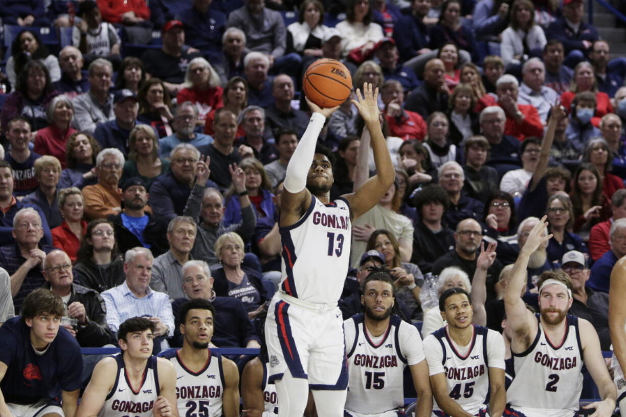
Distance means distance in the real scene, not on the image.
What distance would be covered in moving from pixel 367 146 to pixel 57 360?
2856 millimetres

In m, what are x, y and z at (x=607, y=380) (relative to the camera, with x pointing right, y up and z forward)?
(2.20, -1.28, 14.51)

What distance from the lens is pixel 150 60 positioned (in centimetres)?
2497

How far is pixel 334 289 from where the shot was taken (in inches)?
456

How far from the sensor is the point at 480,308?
1623 centimetres

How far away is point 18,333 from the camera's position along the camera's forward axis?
45.9 feet

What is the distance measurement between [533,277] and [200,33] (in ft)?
30.5

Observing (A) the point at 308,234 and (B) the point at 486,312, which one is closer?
(A) the point at 308,234

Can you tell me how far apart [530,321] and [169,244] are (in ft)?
14.7

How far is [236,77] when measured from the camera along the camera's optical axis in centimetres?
2333

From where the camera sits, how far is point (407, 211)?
2097 cm

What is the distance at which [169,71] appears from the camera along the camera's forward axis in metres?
25.0

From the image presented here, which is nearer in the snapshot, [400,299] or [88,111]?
[400,299]

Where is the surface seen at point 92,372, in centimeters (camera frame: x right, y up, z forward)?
(-161, -120, 1420)

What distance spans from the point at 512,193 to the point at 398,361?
7781mm

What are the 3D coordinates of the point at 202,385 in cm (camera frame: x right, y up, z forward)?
(-84, -134, 1470)

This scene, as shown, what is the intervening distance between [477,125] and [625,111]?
89.6 inches

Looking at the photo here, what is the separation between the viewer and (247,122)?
72.3ft

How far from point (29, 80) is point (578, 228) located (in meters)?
6.31

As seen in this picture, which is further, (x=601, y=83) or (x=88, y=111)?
(x=601, y=83)

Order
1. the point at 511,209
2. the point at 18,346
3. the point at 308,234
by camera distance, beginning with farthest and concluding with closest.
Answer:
1. the point at 511,209
2. the point at 18,346
3. the point at 308,234

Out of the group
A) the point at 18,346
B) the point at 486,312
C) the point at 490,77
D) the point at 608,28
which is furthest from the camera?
the point at 608,28

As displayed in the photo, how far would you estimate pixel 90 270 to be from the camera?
17.0 metres
